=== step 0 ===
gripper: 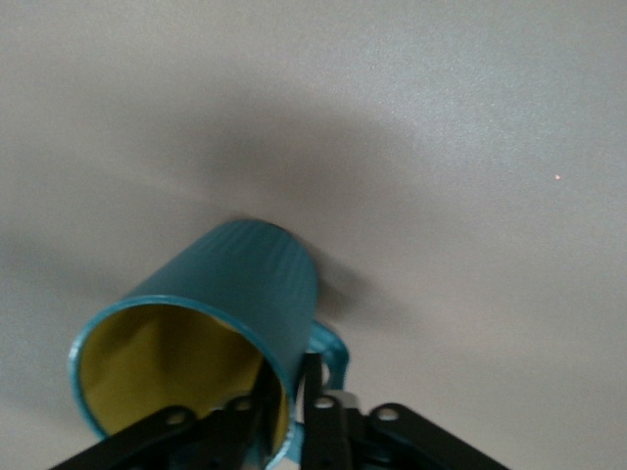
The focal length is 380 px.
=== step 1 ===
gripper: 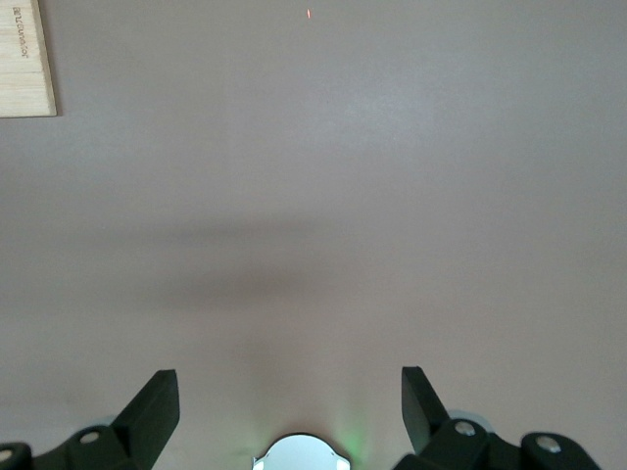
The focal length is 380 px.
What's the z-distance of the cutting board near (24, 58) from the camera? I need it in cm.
59.3 cm
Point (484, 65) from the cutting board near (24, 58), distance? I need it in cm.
72.0 cm
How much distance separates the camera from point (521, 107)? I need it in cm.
59.4 cm
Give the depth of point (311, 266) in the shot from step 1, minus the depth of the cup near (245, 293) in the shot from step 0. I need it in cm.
53.1 cm
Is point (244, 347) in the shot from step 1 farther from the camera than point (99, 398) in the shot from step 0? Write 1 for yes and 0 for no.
1
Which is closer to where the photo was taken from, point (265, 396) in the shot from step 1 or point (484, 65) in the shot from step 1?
point (484, 65) in the shot from step 1
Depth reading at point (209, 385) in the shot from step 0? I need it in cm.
17.9 cm
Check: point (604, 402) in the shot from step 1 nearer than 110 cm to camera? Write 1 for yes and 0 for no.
1
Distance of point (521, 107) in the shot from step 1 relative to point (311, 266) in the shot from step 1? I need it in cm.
42.7 cm
